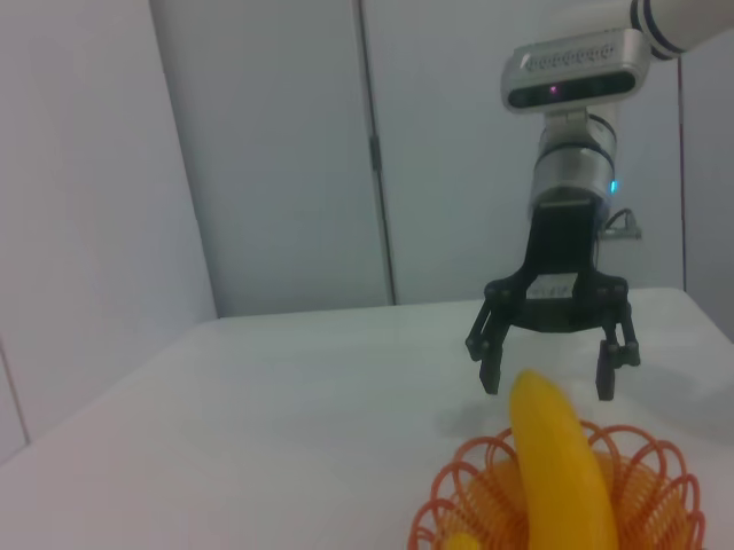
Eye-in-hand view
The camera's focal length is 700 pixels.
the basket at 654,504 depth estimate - 13.7 inches
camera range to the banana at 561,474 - 13.3 inches
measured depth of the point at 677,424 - 19.0 inches
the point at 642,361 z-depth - 23.4 inches
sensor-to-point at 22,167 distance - 24.1 inches
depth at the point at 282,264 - 35.7 inches
